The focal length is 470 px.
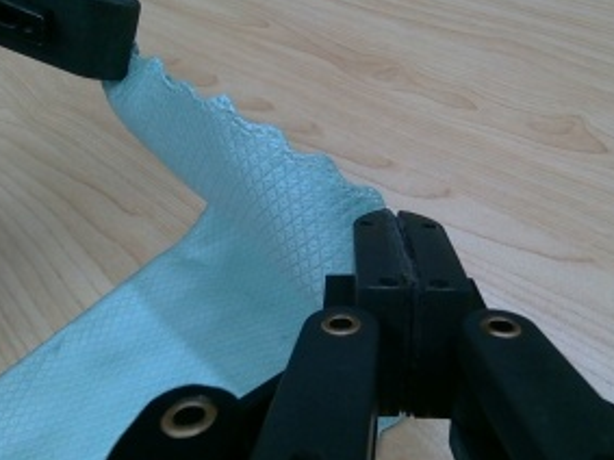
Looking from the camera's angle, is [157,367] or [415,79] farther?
[415,79]

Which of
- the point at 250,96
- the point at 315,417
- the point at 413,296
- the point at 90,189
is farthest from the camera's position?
the point at 250,96

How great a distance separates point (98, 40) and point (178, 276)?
10.4 cm

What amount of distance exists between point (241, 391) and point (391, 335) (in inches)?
4.44

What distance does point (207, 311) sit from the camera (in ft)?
0.647

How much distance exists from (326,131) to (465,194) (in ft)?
0.275

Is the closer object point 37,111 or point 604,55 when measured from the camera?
point 604,55

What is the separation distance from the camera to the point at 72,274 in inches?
8.90

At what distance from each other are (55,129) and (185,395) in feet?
0.945

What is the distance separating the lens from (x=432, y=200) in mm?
210

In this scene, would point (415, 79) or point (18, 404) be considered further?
point (415, 79)

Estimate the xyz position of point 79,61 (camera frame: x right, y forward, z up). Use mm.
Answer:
(-63, 139, 47)

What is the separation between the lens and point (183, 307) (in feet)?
0.657

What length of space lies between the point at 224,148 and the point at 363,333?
78mm

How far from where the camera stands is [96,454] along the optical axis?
17.0 cm

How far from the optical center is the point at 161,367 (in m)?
0.186

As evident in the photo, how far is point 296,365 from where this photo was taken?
6.2 cm

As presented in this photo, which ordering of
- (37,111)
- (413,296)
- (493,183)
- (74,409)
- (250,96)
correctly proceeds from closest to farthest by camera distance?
(413,296), (74,409), (493,183), (250,96), (37,111)

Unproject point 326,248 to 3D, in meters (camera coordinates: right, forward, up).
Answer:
(0.005, 0.111, -0.004)

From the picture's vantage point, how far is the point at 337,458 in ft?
0.158

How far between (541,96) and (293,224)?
187mm

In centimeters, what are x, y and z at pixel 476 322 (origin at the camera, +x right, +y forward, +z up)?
(2.6, 7.1, -1.4)

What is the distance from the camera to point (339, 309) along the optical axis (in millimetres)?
73
